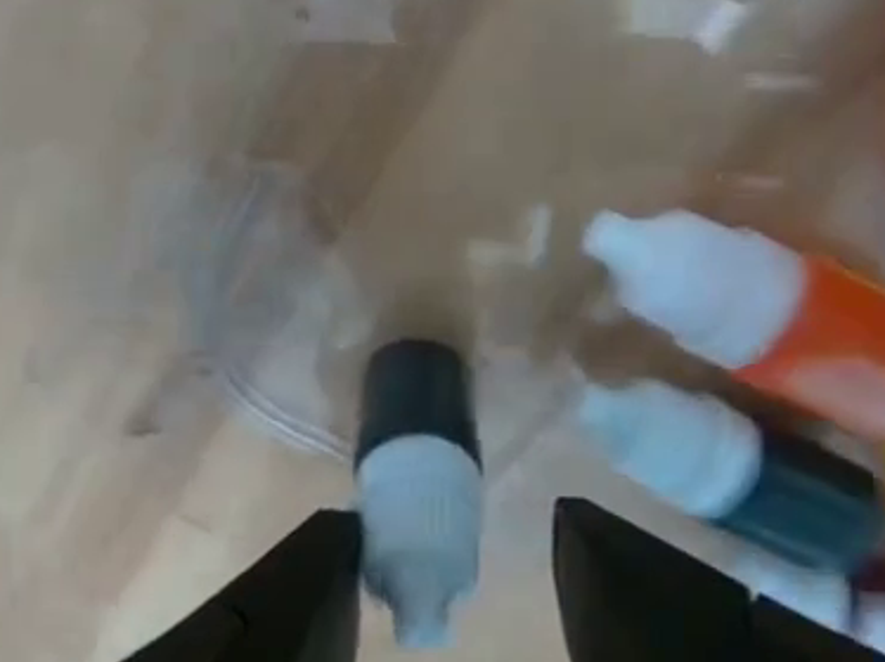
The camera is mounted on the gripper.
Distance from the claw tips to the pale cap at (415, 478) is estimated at 14 millimetres.
